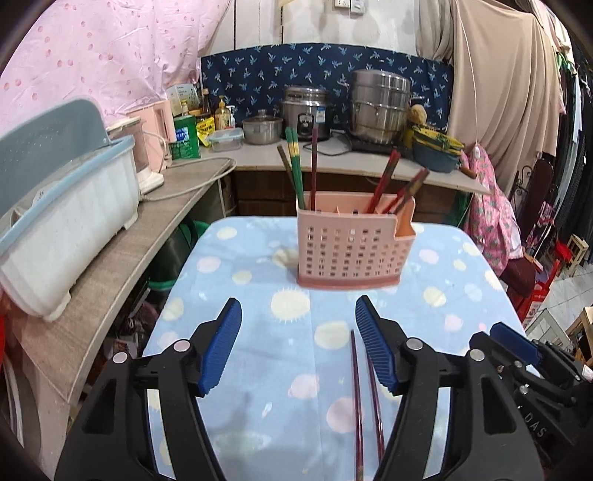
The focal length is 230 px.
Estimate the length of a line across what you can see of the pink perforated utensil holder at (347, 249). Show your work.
Real size ≈ 15.9 cm
Edges: (356, 192), (356, 289)
Size in the image = 289 - 192 = 97 px
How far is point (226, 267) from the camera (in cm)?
41.0
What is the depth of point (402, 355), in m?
0.068
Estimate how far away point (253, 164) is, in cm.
74.1
